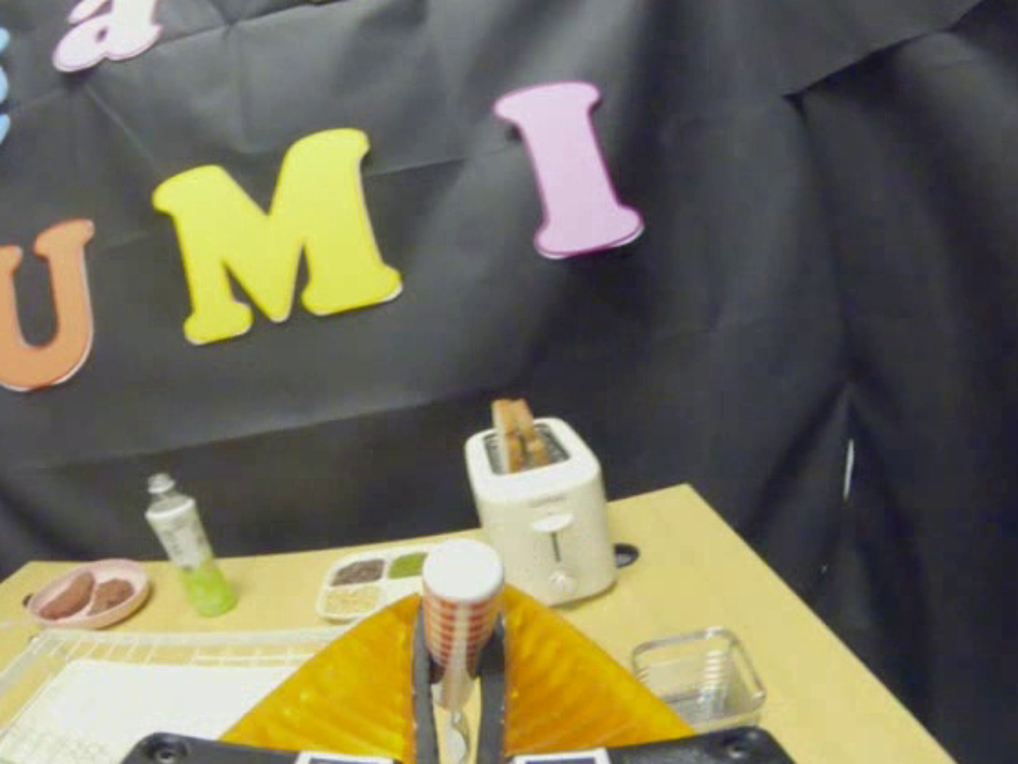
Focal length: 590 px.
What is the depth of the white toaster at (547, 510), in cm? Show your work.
Real size ≈ 11.9 cm
Endpoints: (482, 527), (603, 497)
Apparent size = √((603 - 482)² + (527 - 497)²) = 125 px
Depth = focal length · real size / apparent size = 590 · 11.9 / 125 = 56.2 cm
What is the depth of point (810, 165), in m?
0.754
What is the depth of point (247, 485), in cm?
85.4
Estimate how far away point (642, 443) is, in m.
0.870
